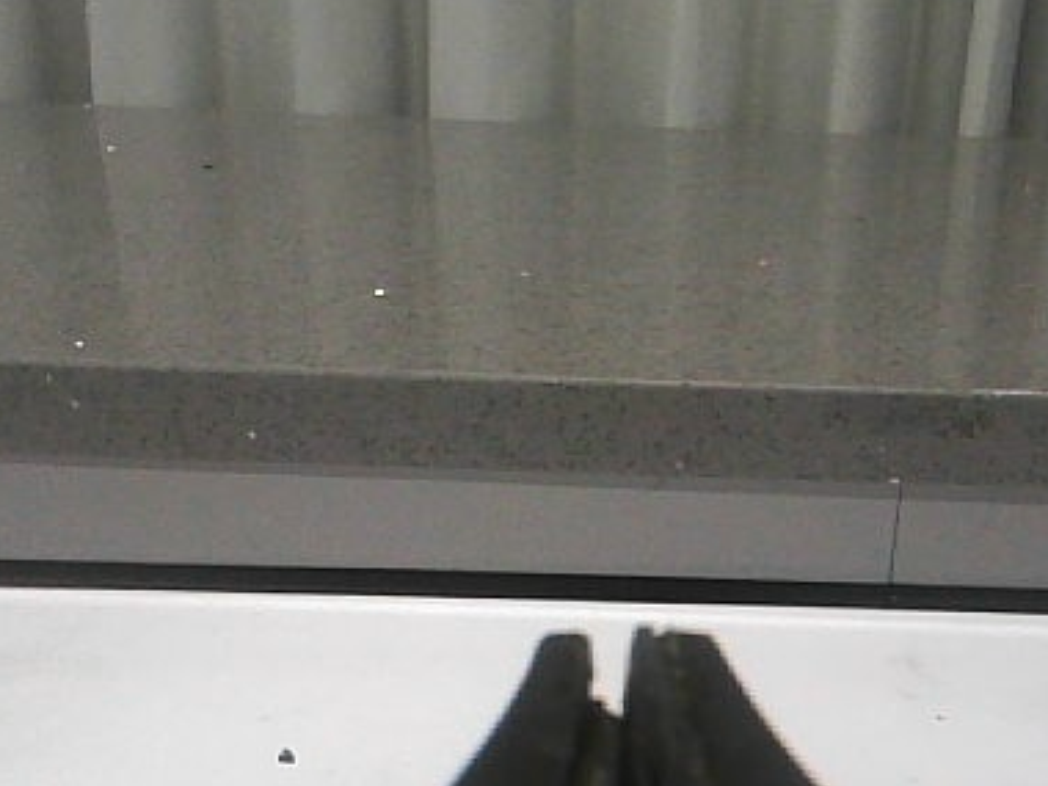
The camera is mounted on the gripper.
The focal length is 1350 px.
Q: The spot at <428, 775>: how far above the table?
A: Its height is 0.0 centimeters.
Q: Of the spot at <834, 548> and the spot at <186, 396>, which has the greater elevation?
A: It's the spot at <186, 396>.
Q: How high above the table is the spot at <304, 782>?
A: It's 0.0 centimeters up.
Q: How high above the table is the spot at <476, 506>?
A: Its height is 3.9 centimeters.
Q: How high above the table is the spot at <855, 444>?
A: It's 7.2 centimeters up.
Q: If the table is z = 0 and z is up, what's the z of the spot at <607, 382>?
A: It's 9.4 centimeters up.
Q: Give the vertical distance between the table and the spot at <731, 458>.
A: It's 6.4 centimeters up.
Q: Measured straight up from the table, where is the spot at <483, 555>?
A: It's 1.7 centimeters up.
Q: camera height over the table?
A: It's 26.7 centimeters up.
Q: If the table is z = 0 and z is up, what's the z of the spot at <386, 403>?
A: Its height is 8.3 centimeters.
